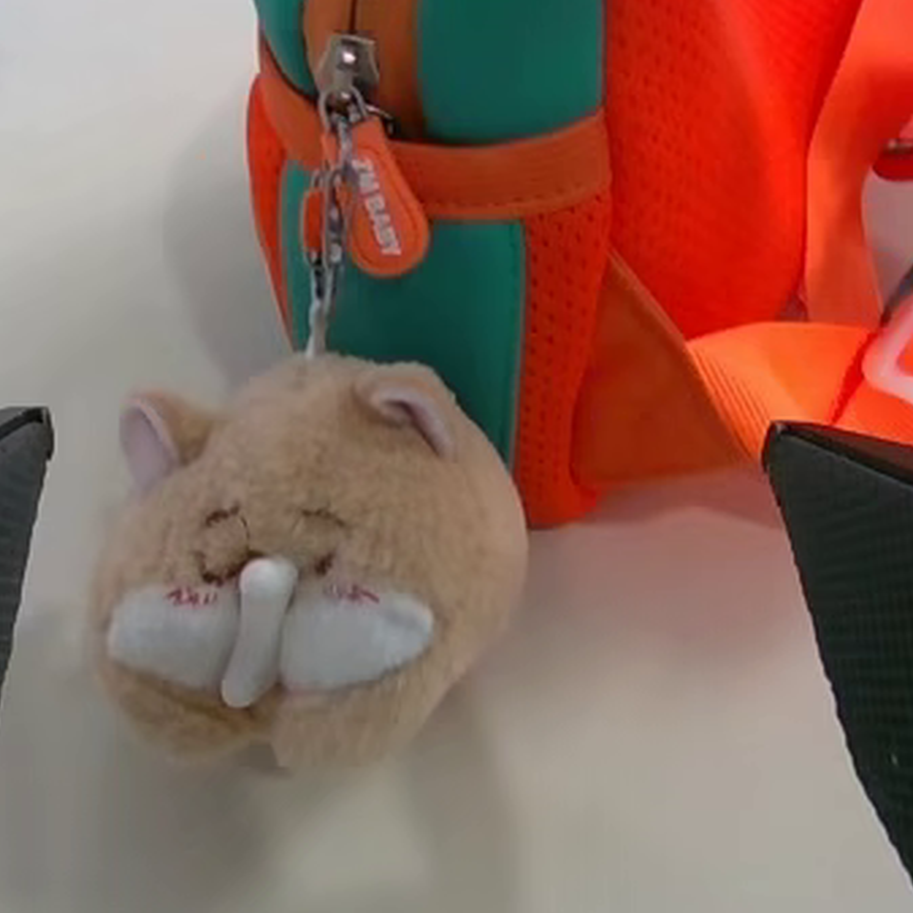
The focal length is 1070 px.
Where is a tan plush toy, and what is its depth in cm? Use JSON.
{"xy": [315, 559], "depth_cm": 14.2}
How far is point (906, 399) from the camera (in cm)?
18.3
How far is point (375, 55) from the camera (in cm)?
15.7
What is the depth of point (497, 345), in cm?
17.5
